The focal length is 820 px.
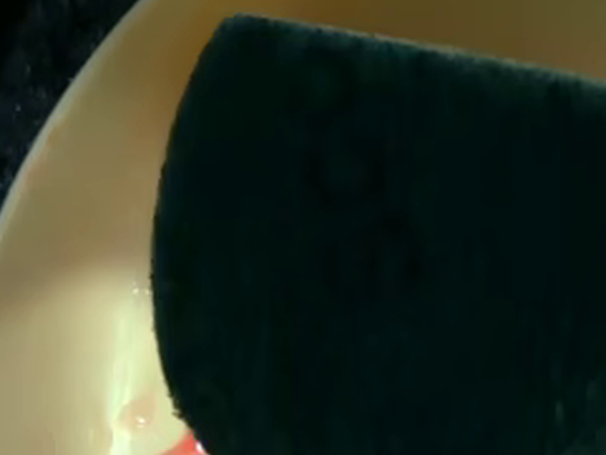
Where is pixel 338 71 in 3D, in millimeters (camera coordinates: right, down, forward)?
(4, -15, 80)

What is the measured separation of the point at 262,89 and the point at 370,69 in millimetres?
11

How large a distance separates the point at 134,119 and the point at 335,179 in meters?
0.04

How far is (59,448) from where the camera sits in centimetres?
12.5

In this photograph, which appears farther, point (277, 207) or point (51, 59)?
point (51, 59)

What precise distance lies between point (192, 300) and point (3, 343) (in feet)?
0.14

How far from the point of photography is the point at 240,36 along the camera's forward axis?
0.08 metres

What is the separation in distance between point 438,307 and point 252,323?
0.065ft

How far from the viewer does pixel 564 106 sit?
0.247ft

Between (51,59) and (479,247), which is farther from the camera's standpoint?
(51,59)

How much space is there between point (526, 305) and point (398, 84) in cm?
2.5

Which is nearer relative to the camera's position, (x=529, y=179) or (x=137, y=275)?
(x=529, y=179)

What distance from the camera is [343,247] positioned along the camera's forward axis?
0.267 ft

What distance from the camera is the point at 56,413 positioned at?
0.12 m

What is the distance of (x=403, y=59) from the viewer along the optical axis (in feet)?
0.26

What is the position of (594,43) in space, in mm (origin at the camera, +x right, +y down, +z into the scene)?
(41, -26, 112)

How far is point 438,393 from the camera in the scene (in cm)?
8.2

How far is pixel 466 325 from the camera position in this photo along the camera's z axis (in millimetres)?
80

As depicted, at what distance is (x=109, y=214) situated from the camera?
0.381 ft

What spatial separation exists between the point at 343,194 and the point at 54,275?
53 millimetres

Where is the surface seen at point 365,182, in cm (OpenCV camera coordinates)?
(0.6, -0.4, 8.0)
